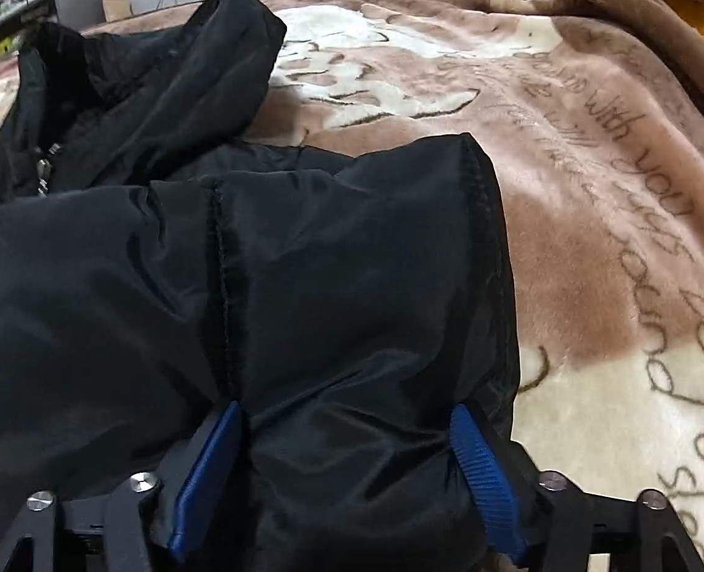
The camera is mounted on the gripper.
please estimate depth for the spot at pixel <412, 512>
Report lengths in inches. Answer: 3.3 inches or so.
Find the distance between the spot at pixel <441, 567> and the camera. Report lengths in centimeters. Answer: About 7.7 centimeters.
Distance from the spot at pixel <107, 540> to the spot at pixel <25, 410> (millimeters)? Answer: My estimate is 77 millimeters.
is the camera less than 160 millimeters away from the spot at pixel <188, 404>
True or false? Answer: True
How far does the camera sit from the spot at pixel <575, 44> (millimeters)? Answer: Estimated at 364 millimeters.
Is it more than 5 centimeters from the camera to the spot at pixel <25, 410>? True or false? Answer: True
